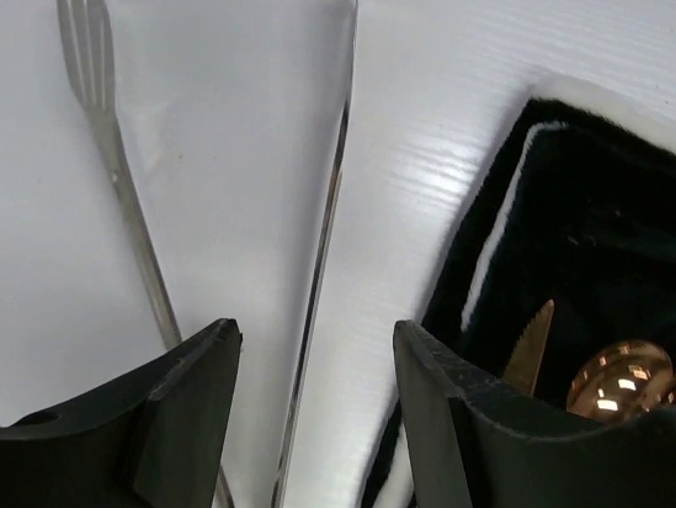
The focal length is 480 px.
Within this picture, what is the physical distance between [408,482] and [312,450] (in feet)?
0.153

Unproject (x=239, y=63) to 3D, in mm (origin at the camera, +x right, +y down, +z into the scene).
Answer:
(-45, -87, 225)

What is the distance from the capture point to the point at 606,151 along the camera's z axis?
0.700 ft

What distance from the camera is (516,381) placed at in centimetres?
21.8

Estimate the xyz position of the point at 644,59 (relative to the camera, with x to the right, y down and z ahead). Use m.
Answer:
(0.146, -0.092, 0.233)

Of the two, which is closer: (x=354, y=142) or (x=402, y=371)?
(x=402, y=371)

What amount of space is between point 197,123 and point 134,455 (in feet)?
0.591

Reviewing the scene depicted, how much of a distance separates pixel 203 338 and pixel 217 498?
139 millimetres

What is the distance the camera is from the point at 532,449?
4.7cm

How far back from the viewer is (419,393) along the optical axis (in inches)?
4.18

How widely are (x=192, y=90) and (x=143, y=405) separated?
178mm

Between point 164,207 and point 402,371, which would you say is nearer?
point 402,371

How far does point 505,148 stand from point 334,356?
4.87 inches

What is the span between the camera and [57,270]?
8.63 inches

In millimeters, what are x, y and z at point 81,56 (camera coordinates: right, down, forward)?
(-117, -90, 221)

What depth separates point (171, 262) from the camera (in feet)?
0.729

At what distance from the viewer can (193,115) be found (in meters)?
0.224

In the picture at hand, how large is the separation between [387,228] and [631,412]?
0.135 metres

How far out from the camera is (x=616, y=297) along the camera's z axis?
0.221 metres

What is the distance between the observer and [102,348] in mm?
220
